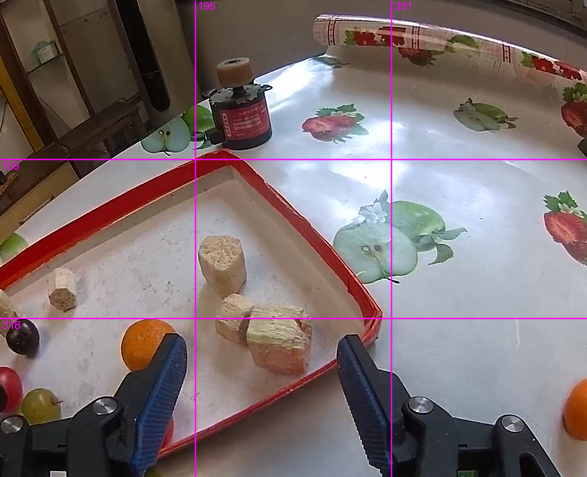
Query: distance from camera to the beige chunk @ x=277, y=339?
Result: 15.3 cm.
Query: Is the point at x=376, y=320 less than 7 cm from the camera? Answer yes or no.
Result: No.
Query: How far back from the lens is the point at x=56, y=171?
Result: 137.1 cm.
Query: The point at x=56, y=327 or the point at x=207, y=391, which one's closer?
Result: The point at x=207, y=391.
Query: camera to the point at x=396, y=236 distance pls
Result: 23.4 cm.
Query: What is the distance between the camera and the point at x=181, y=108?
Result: 183.9 cm.
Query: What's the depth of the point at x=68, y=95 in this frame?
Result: 151.2 cm.
